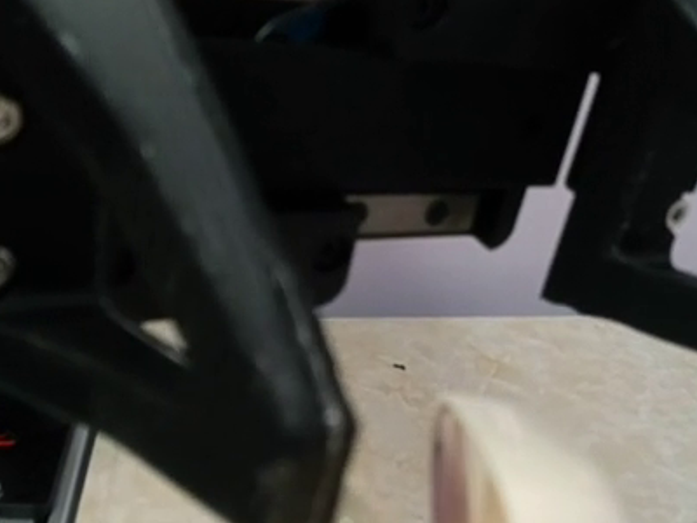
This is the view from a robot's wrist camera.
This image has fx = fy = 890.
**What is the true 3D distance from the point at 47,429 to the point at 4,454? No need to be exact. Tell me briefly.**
Close to 37 mm.

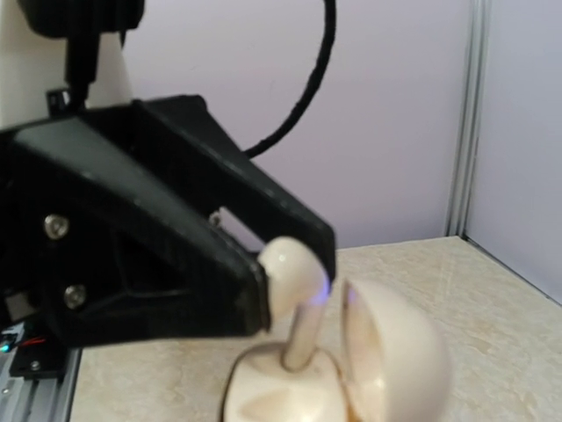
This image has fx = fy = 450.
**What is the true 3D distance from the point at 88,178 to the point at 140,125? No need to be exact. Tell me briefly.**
Close to 47 mm.

